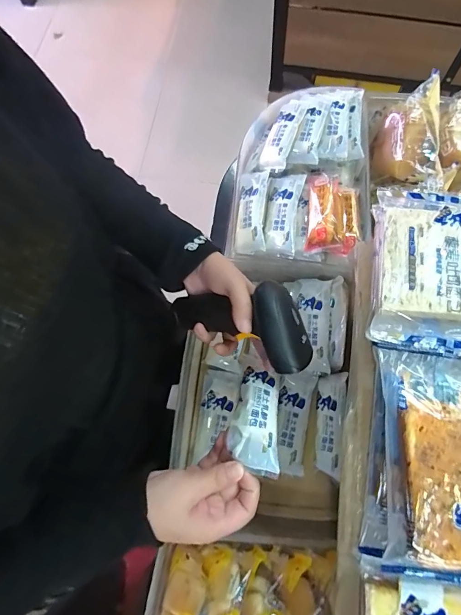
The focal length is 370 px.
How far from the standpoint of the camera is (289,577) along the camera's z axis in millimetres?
400

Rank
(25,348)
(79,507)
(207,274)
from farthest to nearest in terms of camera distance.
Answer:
(207,274)
(79,507)
(25,348)

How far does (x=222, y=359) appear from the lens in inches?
19.23

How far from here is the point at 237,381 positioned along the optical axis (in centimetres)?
50.1

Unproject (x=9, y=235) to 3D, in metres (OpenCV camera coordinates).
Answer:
(-0.126, -0.044, 0.227)

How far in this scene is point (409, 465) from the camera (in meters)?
0.27

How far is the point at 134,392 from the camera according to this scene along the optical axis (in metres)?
0.41

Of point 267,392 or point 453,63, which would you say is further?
point 453,63

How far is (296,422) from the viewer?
46.1cm

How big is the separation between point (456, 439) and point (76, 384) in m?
0.29

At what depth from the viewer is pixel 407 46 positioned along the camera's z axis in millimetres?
1212

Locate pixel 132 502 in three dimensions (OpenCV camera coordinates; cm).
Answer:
(-7.8, 15.9, 34.1)

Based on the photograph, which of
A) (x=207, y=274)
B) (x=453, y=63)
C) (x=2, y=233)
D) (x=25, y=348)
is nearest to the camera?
(x=2, y=233)

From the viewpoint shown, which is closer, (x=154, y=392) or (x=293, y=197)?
(x=154, y=392)

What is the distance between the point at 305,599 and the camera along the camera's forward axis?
0.39 metres

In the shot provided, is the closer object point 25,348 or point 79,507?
point 25,348

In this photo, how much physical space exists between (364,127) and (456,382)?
1.341ft

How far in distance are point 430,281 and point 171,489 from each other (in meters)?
0.28

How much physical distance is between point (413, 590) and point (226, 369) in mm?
286

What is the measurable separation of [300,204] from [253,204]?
0.221ft

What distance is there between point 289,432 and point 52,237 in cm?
34.2

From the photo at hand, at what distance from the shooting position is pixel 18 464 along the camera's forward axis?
0.891 feet

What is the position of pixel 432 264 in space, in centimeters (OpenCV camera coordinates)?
(17.4, -3.8, 29.4)
